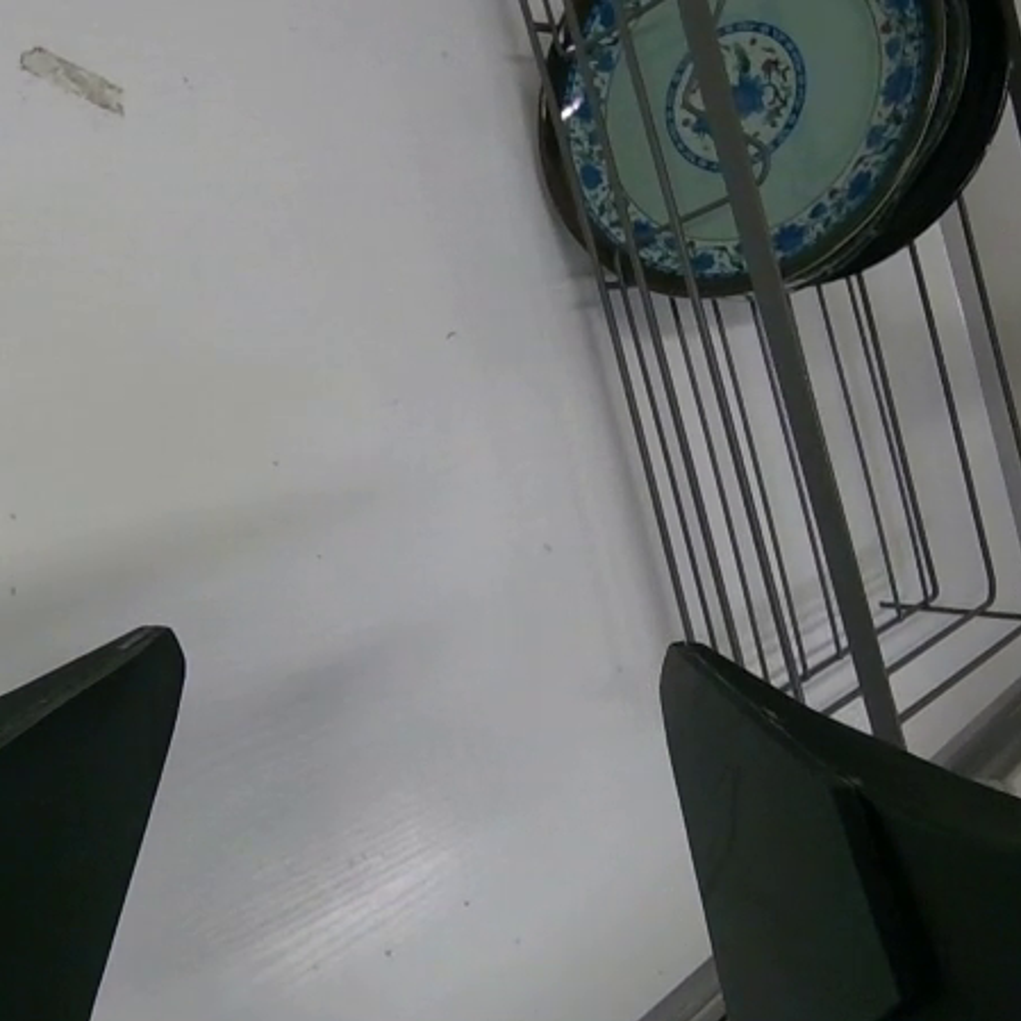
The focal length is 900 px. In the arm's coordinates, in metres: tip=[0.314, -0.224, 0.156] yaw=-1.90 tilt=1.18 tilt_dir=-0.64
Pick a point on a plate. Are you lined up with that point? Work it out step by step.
Plate: at (833, 80)
Where the gripper would land if lowered straight down: (149, 684)
Offset right in the picture ≈ 0.194 m
Offset up in the picture ≈ 0.220 m
Picture right, in the arm's axes = (cos(yaw), sin(yaw)) = (cos(-1.90), sin(-1.90)) = (-0.323, -0.946)
Picture up, in the arm's axes = (-sin(yaw), cos(yaw)) = (0.946, -0.323)
Move = offset right × picture right + offset up × picture up = 0.194 × (-0.323, -0.946) + 0.220 × (0.946, -0.323) = (0.145, -0.255) m
Goal = tip + move = (0.314, -0.224) + (0.145, -0.255) = (0.459, -0.479) m
Distance to move = √(0.145² + (-0.255)²) = 0.293 m
Lined up (within 0.02 m)? 0.293 ≥ 0.02, so no
